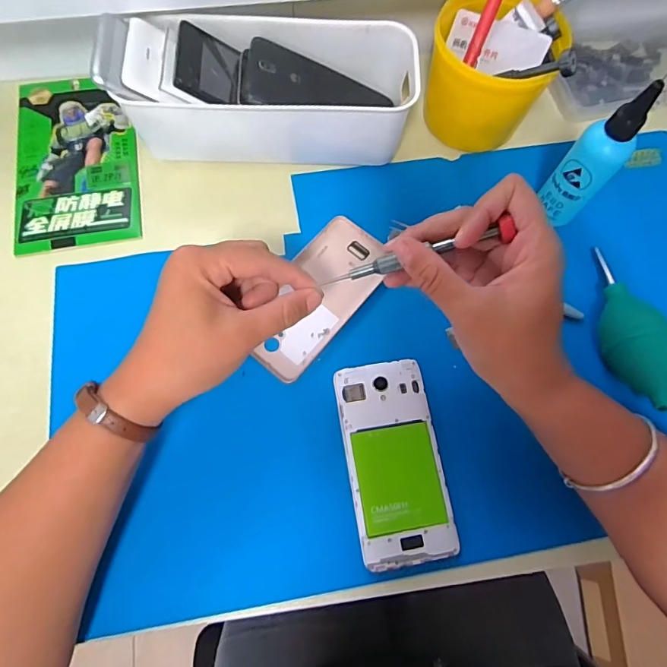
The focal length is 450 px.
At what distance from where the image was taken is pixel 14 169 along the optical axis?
41.3cm

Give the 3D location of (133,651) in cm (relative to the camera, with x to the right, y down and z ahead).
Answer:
(-40.6, 64.4, 90.8)

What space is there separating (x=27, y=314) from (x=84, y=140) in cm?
17.7

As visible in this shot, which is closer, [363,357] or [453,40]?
[363,357]

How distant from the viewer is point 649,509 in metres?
0.272

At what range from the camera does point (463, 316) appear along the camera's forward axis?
0.847ft

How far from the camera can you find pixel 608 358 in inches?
14.21

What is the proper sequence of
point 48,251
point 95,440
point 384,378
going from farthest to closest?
point 48,251 → point 384,378 → point 95,440

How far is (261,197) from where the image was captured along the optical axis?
0.419 metres

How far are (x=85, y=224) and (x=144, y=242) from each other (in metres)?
0.054

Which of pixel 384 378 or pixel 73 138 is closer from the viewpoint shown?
pixel 384 378

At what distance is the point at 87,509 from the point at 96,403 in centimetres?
6.2

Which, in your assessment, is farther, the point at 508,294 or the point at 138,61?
the point at 138,61

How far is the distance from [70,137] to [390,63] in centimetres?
31.0

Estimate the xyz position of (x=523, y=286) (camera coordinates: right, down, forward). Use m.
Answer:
(0.108, -0.027, 0.255)

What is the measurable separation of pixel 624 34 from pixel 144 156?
1.752ft

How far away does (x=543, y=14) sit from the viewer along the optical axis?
0.370 metres

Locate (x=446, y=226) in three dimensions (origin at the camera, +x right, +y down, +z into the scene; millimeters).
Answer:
(70, -67, 279)

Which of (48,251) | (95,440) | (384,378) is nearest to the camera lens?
(95,440)

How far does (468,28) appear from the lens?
1.302ft

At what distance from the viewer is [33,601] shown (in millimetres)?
252

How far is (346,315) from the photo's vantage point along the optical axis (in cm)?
37.3

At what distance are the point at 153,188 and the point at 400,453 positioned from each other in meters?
0.322
